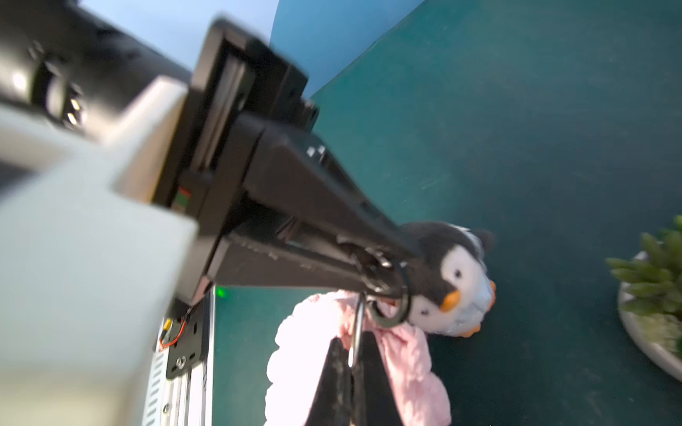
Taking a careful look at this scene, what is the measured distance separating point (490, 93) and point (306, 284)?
335 millimetres

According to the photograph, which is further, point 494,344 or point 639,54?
point 639,54

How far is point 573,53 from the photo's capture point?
0.289 meters

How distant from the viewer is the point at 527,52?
0.321 m

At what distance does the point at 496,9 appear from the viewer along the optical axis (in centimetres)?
38.1

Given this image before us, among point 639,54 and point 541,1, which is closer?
point 639,54

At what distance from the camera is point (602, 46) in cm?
27.5

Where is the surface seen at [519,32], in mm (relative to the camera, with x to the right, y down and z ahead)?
(234, -221, 341)

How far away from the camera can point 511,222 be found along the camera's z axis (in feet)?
0.799

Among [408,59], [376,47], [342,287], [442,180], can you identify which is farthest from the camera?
[376,47]

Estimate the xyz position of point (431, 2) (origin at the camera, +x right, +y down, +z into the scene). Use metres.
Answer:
(0.167, -0.365, 0.480)

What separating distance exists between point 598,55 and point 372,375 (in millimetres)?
383

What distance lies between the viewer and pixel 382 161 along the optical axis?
0.359 meters

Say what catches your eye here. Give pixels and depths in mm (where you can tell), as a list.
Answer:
- penguin plush (460, 276): 131 mm
- thin metal clasp (357, 317)

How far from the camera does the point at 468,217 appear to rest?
26.5 centimetres

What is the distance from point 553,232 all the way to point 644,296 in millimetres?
82

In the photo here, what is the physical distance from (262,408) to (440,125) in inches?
14.67

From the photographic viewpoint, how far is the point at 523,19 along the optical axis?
1.141 feet
